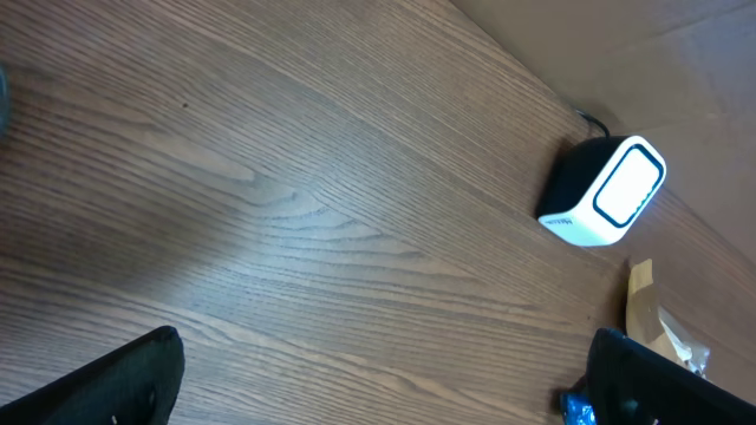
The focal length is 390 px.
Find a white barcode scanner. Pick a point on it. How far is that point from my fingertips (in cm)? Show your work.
Where the fingertips would meet: at (375, 349), depth ≈ 9.5 cm
White barcode scanner: at (610, 171), depth ≈ 41.1 cm
Ahead = object depth - fingertip depth = 41.1 - 9.5 = 31.6 cm
Right of the fingertips ≈ 24.9 cm
Down from the fingertips ≈ -7.9 cm
Straight-line distance = √(ahead² + right² + down²) = √(31.6² + 24.9² + (-7.9)²) = 41.0 cm
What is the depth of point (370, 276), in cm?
37.3
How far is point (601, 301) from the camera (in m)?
0.536
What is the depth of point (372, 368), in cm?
37.7
